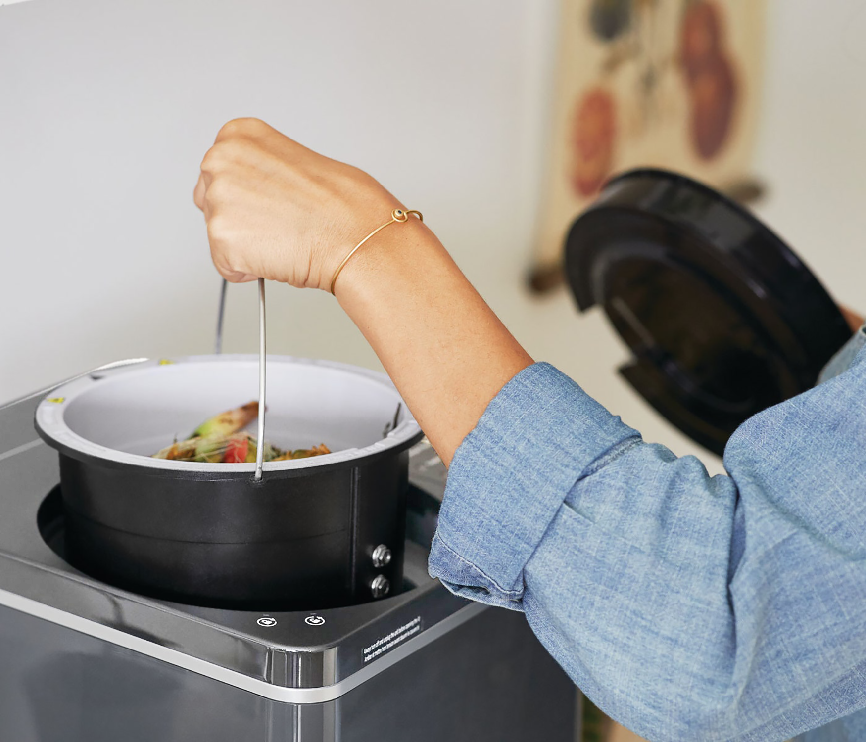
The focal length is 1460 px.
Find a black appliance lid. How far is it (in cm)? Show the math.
Location: (700, 301)
Edges: (597, 200), (794, 395)
Size in the image = √((794 - 597)² + (395 - 200)²) = 277 px
Real size ≈ 20.8 cm
Depth = focal length · real size / size in the image = 1460 · 20.8 / 277 = 109.6 cm
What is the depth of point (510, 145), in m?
1.485
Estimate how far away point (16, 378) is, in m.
1.020
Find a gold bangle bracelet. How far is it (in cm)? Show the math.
Location: (393, 218)
Edges: (331, 279), (413, 208)
Size in the image = √((413 - 331)² + (279 - 208)²) = 108 px
Real size ≈ 5.0 cm
Depth = focal length · real size / size in the image = 1460 · 5.0 / 108 = 67.6 cm
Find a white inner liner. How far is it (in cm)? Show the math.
Location: (218, 389)
Edges: (36, 412), (405, 407)
Size in the image = √((405 - 36)² + (412 - 407)²) = 369 px
Real size ≈ 21.9 cm
Depth = focal length · real size / size in the image = 1460 · 21.9 / 369 = 86.7 cm
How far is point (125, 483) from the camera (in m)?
0.729
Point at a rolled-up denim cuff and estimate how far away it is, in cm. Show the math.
Location: (516, 482)
Edges: (454, 590), (573, 383)
Size in the image = √((573 - 454)² + (590 - 383)²) = 239 px
Real size ≈ 10.5 cm
Depth = focal length · real size / size in the image = 1460 · 10.5 / 239 = 64.1 cm
